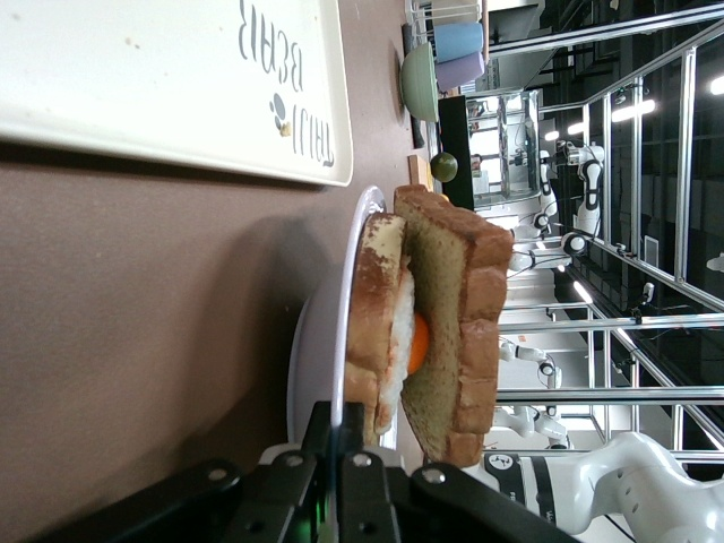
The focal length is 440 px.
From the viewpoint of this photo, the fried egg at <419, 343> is 21 cm away.
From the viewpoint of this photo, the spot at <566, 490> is 65 cm away.
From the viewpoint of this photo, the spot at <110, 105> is 12 cm away.
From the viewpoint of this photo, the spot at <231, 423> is 17 cm away.
